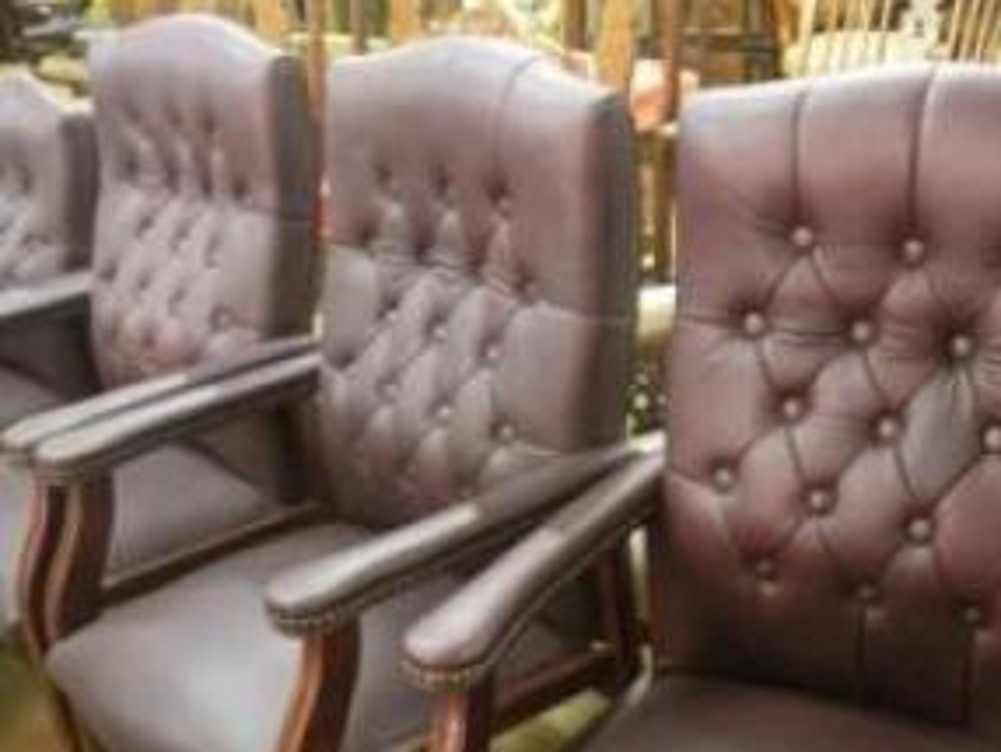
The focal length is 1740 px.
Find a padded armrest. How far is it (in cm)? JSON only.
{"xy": [425, 543], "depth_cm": 189.3}
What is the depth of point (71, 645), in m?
2.194
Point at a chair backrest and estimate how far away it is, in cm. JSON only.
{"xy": [918, 382], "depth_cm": 185.1}
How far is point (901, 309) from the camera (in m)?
1.838
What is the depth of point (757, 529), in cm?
195.5
